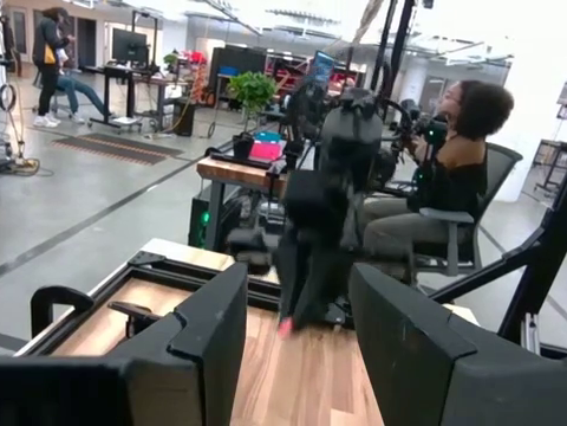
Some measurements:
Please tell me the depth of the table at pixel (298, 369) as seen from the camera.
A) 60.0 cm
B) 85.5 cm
A
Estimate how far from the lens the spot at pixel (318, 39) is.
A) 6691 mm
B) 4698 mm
B
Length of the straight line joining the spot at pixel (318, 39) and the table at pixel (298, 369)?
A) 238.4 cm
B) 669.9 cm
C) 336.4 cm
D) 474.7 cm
D
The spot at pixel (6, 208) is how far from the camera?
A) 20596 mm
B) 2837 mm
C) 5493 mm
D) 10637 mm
B
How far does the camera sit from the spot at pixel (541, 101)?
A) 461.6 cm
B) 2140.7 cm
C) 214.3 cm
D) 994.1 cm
A
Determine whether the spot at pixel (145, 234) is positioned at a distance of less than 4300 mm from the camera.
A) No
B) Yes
B
